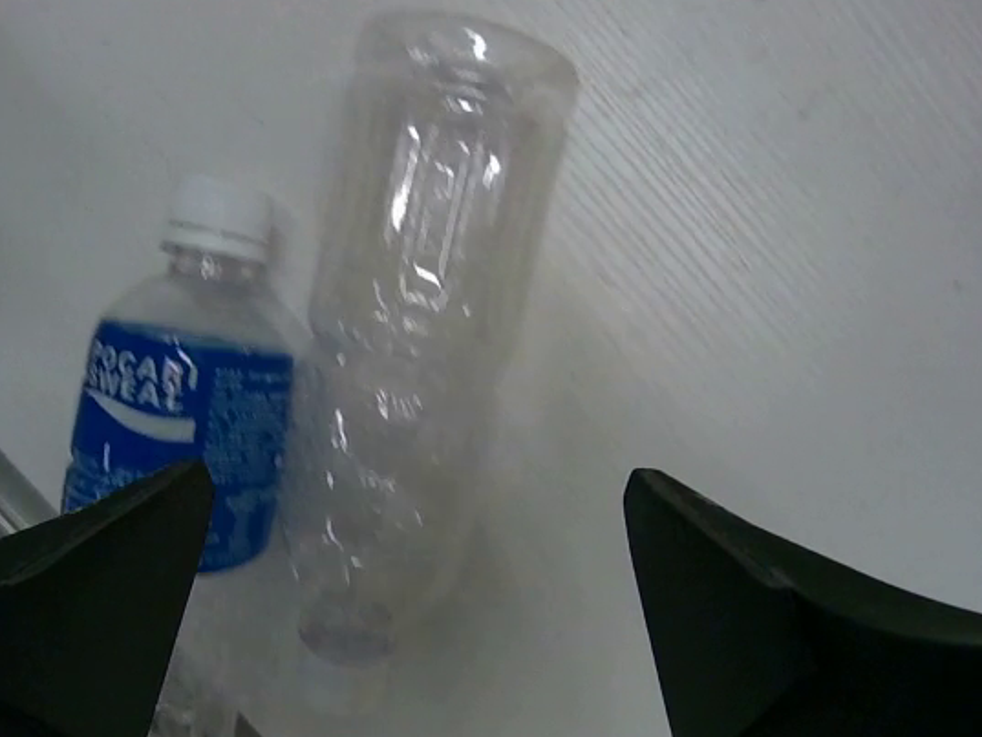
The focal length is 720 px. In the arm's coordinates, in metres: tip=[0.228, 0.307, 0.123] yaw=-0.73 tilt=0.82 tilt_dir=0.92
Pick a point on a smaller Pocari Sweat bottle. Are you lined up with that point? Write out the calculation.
Smaller Pocari Sweat bottle: pixel (191, 434)
Going straight down, the gripper lands at: (454, 433)
Offset right in the image ≈ -0.074 m
Offset up in the image ≈ 0.003 m
Image right, in the arm's axes = (cos(yaw), sin(yaw)) = (cos(-0.73), sin(-0.73)) = (0.745, -0.667)
Image up, in the arm's axes = (-sin(yaw), cos(yaw)) = (0.667, 0.745)
Move = offset right * image right + offset up * image up = -0.074 * (0.745, -0.667) + 0.003 * (0.667, 0.745) = (-0.053, 0.052) m
Target = tip + move = (0.228, 0.307) + (-0.053, 0.052) = (0.175, 0.359) m
Length of the move = sqrt((-0.053)^2 + 0.052^2) = 0.074 m
Lined up (within 0.02 m)? 0.074 >= 0.02, so no
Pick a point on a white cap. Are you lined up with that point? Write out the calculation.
White cap: pixel (216, 214)
Going straight down, the gripper lands at: (454, 433)
Offset right in the image ≈ -0.076 m
Offset up in the image ≈ 0.073 m
Image right, in the arm's axes = (cos(yaw), sin(yaw)) = (cos(-0.73), sin(-0.73)) = (0.745, -0.667)
Image up, in the arm's axes = (-sin(yaw), cos(yaw)) = (0.667, 0.745)
Move = offset right * image right + offset up * image up = -0.076 * (0.745, -0.667) + 0.073 * (0.667, 0.745) = (-0.008, 0.105) m
Target = tip + move = (0.228, 0.307) + (-0.008, 0.105) = (0.220, 0.412) m
Length of the move = sqrt((-0.008)^2 + 0.105^2) = 0.105 m
Lined up (within 0.02 m)? 0.105 >= 0.02, so no
